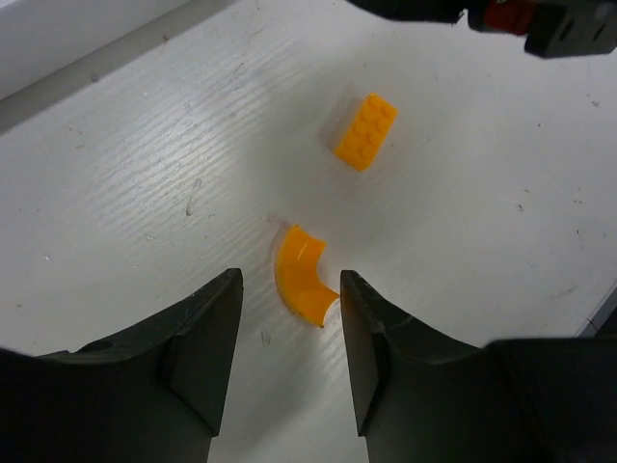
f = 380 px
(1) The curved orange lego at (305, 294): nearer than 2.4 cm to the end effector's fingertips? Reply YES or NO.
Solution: YES
